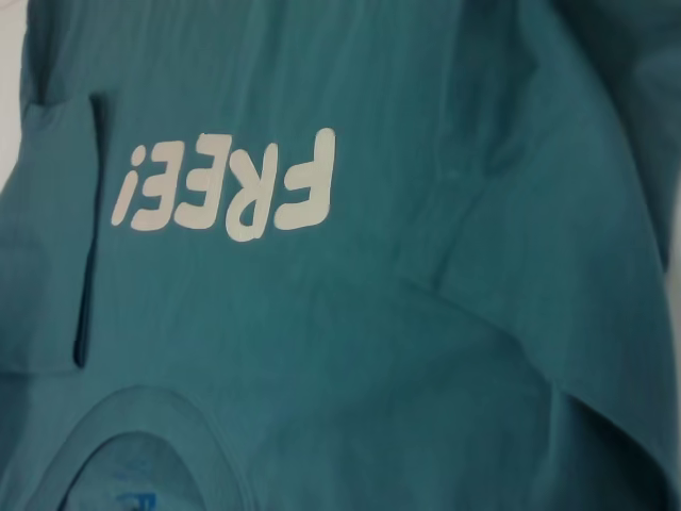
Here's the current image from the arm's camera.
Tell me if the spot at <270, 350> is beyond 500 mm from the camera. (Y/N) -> N
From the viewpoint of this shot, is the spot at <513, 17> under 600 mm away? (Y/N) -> Y
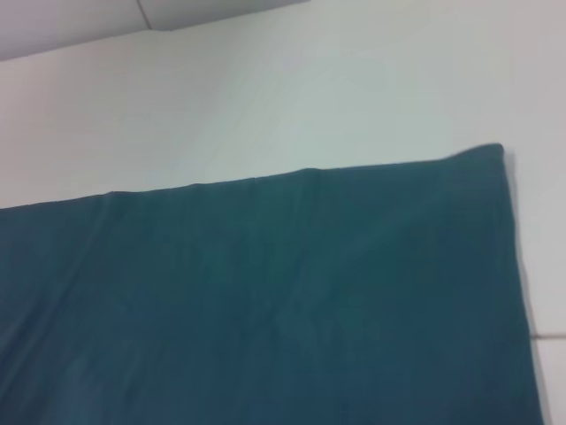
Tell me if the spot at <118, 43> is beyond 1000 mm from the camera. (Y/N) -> N
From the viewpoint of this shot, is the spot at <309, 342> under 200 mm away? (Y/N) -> N
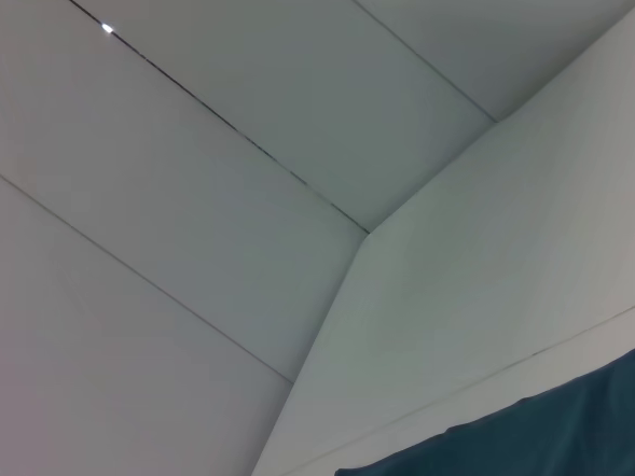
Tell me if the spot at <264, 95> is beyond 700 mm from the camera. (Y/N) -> Y
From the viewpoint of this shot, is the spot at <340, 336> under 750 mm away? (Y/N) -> N
